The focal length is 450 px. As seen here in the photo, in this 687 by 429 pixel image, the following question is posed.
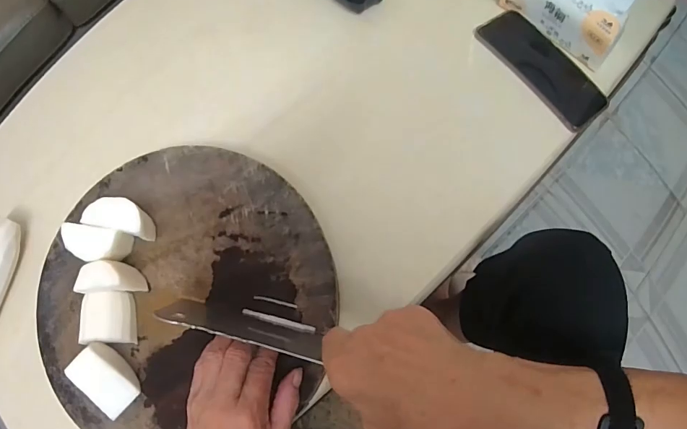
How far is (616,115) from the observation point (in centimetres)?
97.2

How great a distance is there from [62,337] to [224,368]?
0.660 ft

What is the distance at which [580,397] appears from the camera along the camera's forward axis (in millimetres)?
209

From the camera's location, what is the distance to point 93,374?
1.032ft

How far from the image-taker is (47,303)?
0.379 m

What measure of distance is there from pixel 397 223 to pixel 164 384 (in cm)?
26.4

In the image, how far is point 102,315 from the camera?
0.348m

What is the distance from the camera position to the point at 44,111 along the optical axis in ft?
1.676

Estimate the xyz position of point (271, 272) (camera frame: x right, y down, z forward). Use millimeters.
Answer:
(-62, 49, 375)

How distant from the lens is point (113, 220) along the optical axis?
355 mm

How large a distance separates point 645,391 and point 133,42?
654 millimetres

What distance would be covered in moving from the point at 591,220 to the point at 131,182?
91.0cm

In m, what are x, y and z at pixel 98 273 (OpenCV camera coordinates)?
(-0.207, 0.044, 0.335)

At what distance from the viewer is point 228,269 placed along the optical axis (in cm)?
38.0

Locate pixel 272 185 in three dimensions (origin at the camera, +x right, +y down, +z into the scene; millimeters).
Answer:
(-63, -26, 401)

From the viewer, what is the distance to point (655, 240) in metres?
0.869
